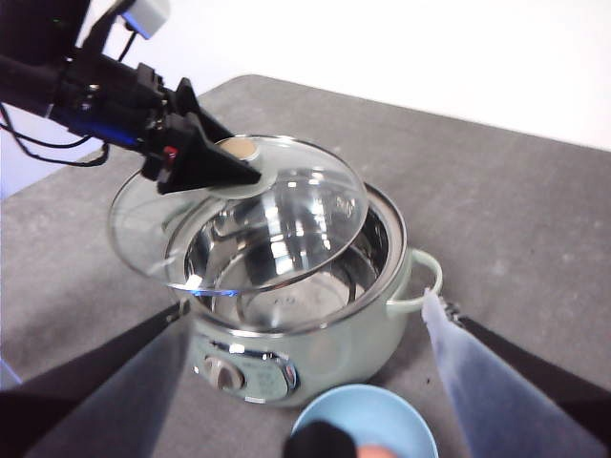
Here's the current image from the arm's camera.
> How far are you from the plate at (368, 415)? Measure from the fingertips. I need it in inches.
11.9 inches
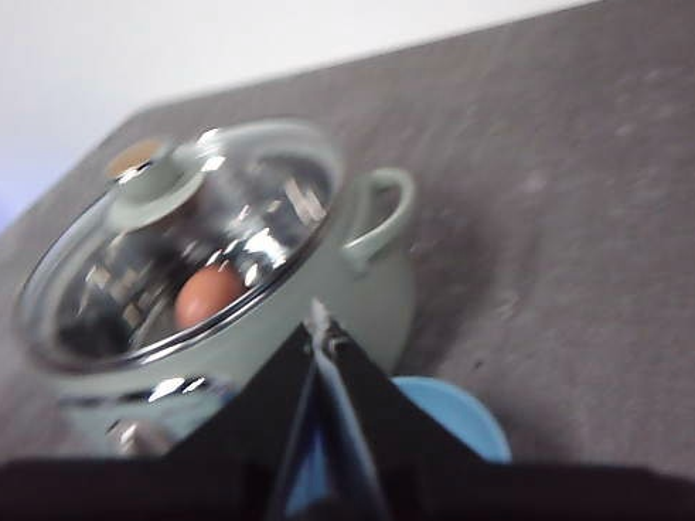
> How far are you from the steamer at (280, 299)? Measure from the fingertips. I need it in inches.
7.9 inches
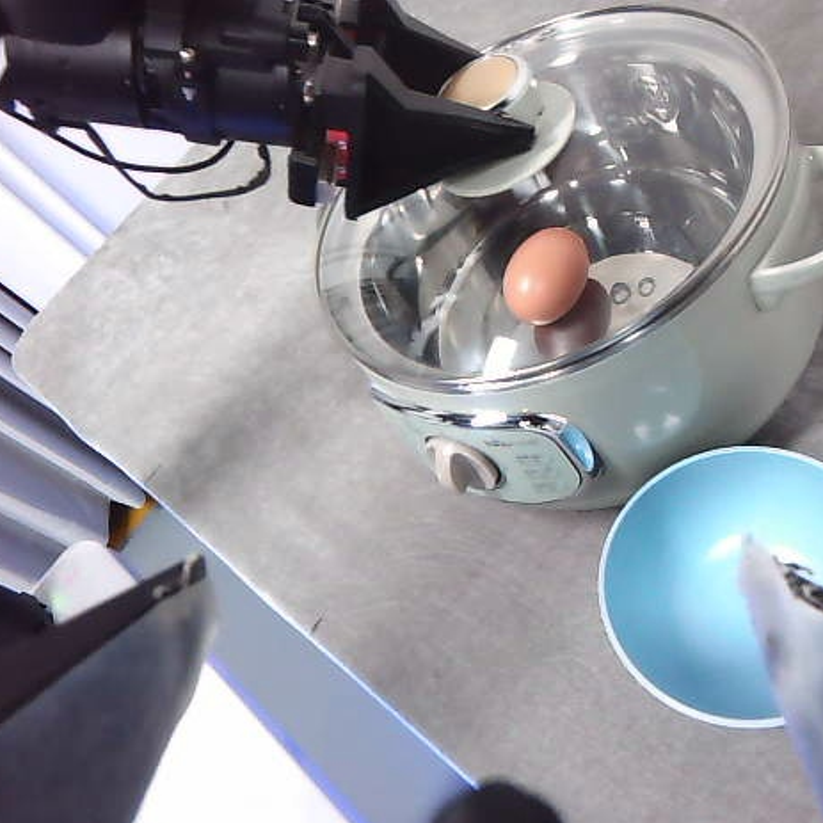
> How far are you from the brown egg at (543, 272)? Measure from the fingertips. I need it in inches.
12.3 inches
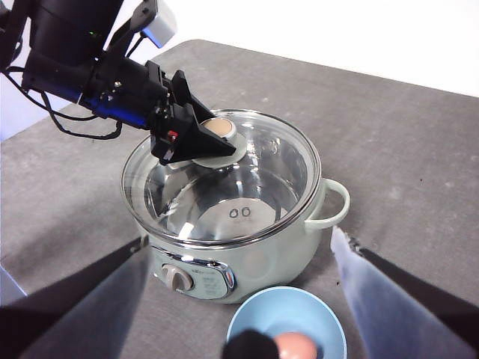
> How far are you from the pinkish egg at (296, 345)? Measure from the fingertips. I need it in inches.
10.6 inches
